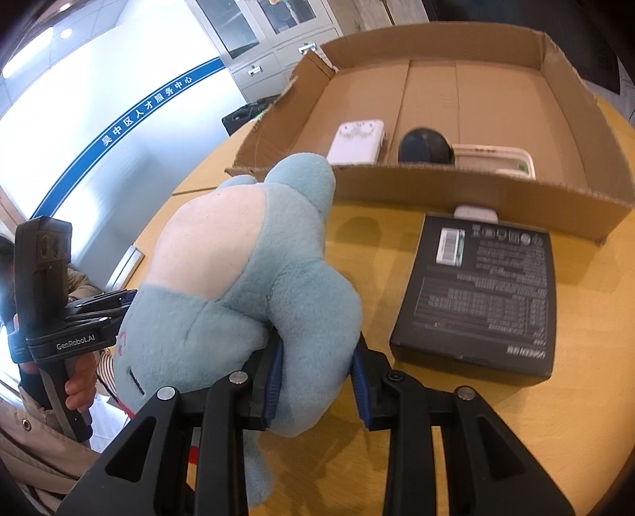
the flat black product box at (483, 293) observed depth - 10.7 cm.
3D dist the cardboard box at (476, 195) to the flat black product box at (483, 293) - 8.4 cm.
proximity winner the cardboard box at (476, 195) vs the plush toy at (237, 286) - The plush toy.
the point at (412, 372) depth from viewpoint - 14.3 cm.
the point at (424, 149) range from camera - 17.1 cm.
camera depth of the point at (505, 347) - 8.8 cm.
direct distance the plush toy at (237, 286)–the point at (162, 324) - 3.5 cm.
